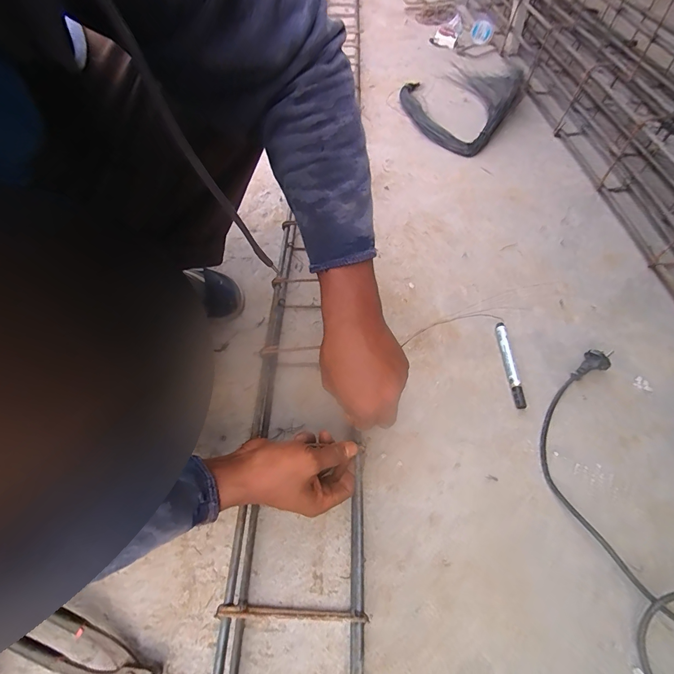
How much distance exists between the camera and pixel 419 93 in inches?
41.25

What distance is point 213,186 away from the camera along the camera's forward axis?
0.268 m

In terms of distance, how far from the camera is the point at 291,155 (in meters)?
0.331

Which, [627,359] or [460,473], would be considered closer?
[460,473]

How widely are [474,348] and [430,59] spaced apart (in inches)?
45.59

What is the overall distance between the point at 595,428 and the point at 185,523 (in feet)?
1.738

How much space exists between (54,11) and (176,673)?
0.553m

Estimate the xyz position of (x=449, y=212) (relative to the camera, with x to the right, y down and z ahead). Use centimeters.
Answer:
(24.2, -26.8, 77.1)

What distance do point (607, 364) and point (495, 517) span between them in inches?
11.54

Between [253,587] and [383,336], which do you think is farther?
[253,587]

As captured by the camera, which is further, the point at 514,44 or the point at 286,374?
the point at 514,44

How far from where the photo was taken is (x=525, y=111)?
0.995 meters

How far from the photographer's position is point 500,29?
1.356 metres

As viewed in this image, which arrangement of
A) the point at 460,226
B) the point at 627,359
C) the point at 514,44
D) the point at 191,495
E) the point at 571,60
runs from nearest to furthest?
the point at 191,495 → the point at 627,359 → the point at 460,226 → the point at 571,60 → the point at 514,44

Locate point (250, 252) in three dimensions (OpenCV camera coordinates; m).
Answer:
(-0.172, -0.168, 0.715)

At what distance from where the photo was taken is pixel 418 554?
1.392ft

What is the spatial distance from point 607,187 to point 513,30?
73.9 centimetres

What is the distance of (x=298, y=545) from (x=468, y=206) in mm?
721

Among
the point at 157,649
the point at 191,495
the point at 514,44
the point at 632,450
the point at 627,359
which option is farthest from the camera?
the point at 514,44

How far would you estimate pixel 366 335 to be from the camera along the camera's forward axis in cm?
35.2

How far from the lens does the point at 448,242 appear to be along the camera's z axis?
72.0 centimetres

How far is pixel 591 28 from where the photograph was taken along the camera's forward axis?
90.5 cm

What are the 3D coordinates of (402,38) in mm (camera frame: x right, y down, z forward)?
(257, -1167, 1400)
